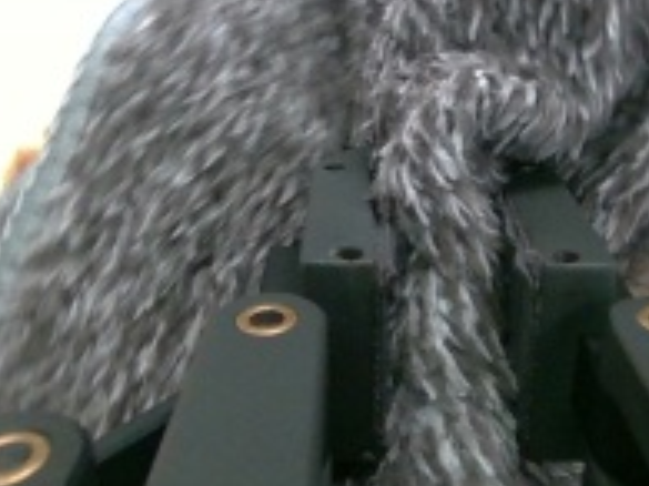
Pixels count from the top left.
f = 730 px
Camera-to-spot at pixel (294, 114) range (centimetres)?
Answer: About 10.9 cm from the camera.
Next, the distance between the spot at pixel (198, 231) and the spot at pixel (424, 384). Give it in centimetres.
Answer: Straight line: 4.0 cm.
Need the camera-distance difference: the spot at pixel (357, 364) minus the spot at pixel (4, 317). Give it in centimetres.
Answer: Something like -2.2 cm.
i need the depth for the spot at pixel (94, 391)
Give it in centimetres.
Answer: Roughly 10.3 cm.
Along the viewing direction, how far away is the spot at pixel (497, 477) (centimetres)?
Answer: The spot at pixel (497, 477) sits about 8.0 cm away.
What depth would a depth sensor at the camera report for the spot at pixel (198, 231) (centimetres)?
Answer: That's 10.4 cm.
